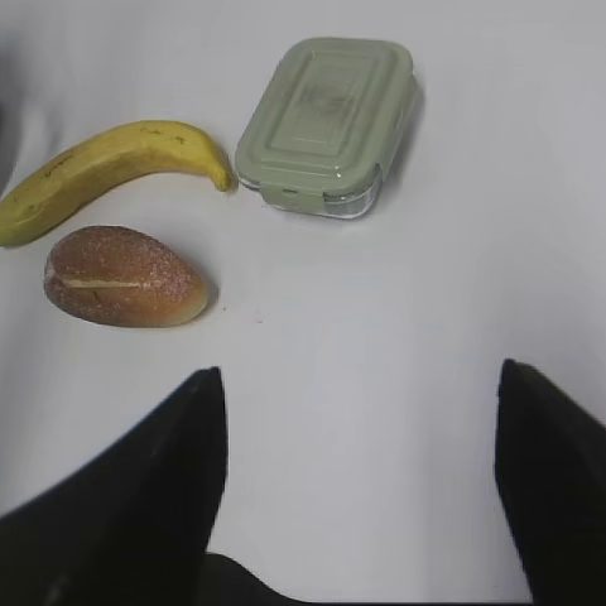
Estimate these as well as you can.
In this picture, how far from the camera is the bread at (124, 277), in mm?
About 381 mm from the camera.
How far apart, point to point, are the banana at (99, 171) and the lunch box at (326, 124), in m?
Around 0.189 m.
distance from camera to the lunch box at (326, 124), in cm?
The depth is 41.2 cm.
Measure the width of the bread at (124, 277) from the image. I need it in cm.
That'd be about 6.0 cm.
